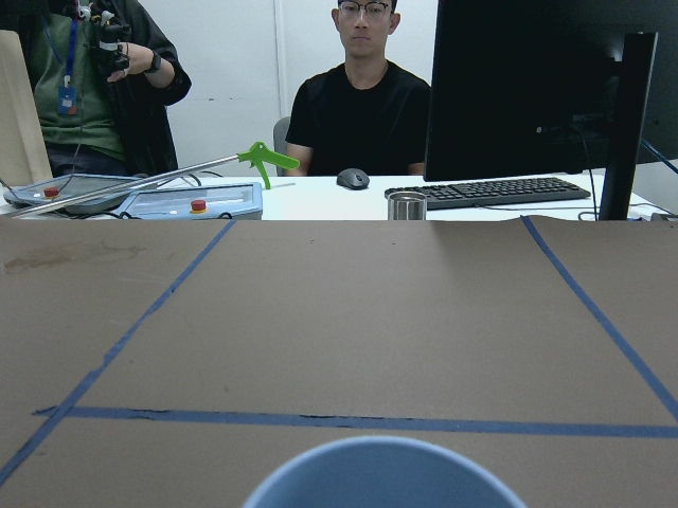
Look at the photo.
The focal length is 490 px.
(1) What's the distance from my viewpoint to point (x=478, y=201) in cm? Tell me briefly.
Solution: Somewhere near 107.3cm.
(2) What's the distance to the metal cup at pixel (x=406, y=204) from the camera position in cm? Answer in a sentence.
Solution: It's 70.4cm away.
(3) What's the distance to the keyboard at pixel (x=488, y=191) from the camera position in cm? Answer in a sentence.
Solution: I'd say 112.7cm.
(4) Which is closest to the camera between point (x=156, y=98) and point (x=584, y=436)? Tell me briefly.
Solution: point (x=584, y=436)
